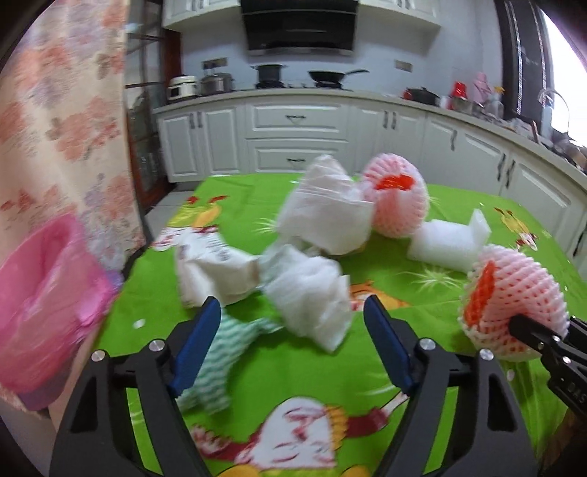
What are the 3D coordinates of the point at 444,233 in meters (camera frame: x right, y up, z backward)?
(0.167, 0.009, -0.208)

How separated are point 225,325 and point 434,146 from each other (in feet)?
5.336

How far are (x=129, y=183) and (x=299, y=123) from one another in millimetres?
1240

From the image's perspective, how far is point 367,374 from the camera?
136 millimetres

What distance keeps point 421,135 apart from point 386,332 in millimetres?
1762

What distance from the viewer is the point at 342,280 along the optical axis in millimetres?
157

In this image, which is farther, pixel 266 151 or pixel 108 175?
pixel 266 151

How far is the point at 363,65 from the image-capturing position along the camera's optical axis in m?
1.484

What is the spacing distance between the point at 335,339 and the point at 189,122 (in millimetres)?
1816

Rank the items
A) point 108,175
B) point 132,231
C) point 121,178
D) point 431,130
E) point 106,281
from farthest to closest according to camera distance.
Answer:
point 431,130 > point 132,231 > point 121,178 > point 108,175 > point 106,281

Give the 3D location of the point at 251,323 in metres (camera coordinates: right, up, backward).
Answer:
(-0.029, -0.058, -0.151)

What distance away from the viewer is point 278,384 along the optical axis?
0.437 feet

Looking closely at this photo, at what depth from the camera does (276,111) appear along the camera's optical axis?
1380 mm

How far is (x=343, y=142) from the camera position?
1.472 metres

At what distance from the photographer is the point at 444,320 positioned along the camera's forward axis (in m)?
0.162

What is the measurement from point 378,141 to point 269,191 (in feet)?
4.640

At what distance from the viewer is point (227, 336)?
13.2cm

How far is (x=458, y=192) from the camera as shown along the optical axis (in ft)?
1.253

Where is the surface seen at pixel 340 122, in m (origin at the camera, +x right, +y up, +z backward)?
(0.334, 0.827, -1.385)

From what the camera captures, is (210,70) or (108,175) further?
(210,70)

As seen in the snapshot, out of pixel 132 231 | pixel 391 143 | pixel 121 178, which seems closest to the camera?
pixel 121 178

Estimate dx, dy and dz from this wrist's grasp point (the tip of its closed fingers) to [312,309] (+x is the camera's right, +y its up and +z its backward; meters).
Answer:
(0.014, -0.011, -0.017)

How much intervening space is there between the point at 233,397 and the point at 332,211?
0.157 meters

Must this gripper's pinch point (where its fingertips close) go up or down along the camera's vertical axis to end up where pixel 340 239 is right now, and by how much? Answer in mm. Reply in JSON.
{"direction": "up", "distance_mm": 36}

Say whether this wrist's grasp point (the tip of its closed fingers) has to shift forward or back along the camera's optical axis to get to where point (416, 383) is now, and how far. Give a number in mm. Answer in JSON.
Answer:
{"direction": "back", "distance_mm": 74}

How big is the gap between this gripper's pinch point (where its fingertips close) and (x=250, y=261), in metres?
0.053

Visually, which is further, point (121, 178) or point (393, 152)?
point (393, 152)
